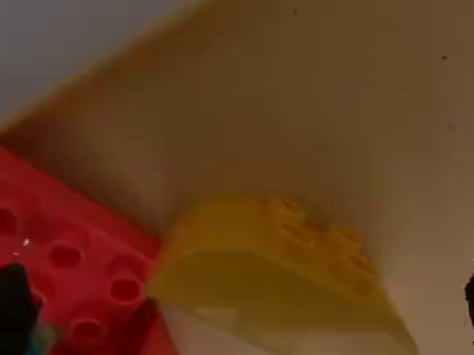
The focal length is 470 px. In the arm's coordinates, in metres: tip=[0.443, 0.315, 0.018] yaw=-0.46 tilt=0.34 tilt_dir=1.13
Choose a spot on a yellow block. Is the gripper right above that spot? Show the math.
Yellow block: pixel (276, 276)
Where the gripper would land: (252, 278)
Gap right in the picture ~ 0.004 m
Gap up in the picture ~ 0.000 m
Picture right, in the arm's axes = (cos(yaw), sin(yaw)) = (cos(-0.46), sin(-0.46)) = (0.896, -0.444)
Picture up, in the arm's axes = (-sin(yaw), cos(yaw)) = (0.444, 0.896)
Move = gap right * picture right + gap up * picture up = 0.004 * (0.896, -0.444) + 0.000 * (0.444, 0.896) = (0.004, -0.002) m
New position = tip + move = (0.443, 0.315) + (0.004, -0.002) = (0.447, 0.313) m
Length of the move = sqrt(0.004**2 + (-0.002)**2) = 0.004 m
Lined up (within 0.02 m)? 0.004 < 0.02, so yes
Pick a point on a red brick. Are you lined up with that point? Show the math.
Red brick: pixel (11, 217)
Where the gripper would land: (252, 278)
Gap right in the picture ~ -0.056 m
Gap up in the picture ~ 0.009 m
Picture right, in the arm's axes = (cos(yaw), sin(yaw)) = (cos(-0.46), sin(-0.46)) = (0.896, -0.444)
Picture up, in the arm's axes = (-sin(yaw), cos(yaw)) = (0.444, 0.896)
Move = gap right * picture right + gap up * picture up = -0.056 * (0.896, -0.444) + 0.009 * (0.444, 0.896) = (-0.046, 0.033) m
New position = tip + move = (0.443, 0.315) + (-0.046, 0.033) = (0.397, 0.348) m
Length of the move = sqrt((-0.046)**2 + 0.033**2) = 0.057 m
Lined up (within 0.02 m)? 0.057 >= 0.02, so no
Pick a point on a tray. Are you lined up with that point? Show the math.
Tray: pixel (362, 65)
Where the gripper would land: (252, 278)
Gap right in the picture ~ 0.027 m
Gap up in the picture ~ 0.044 m
Picture right, in the arm's axes = (cos(yaw), sin(yaw)) = (cos(-0.46), sin(-0.46)) = (0.896, -0.444)
Picture up, in the arm's axes = (-sin(yaw), cos(yaw)) = (0.444, 0.896)
Move = gap right * picture right + gap up * picture up = 0.027 * (0.896, -0.444) + 0.044 * (0.444, 0.896) = (0.044, 0.027) m
New position = tip + move = (0.443, 0.315) + (0.044, 0.027) = (0.487, 0.342) m
Length of the move = sqrt(0.044**2 + 0.027**2) = 0.052 m
Lined up (within 0.02 m)? 0.052 >= 0.02, so no
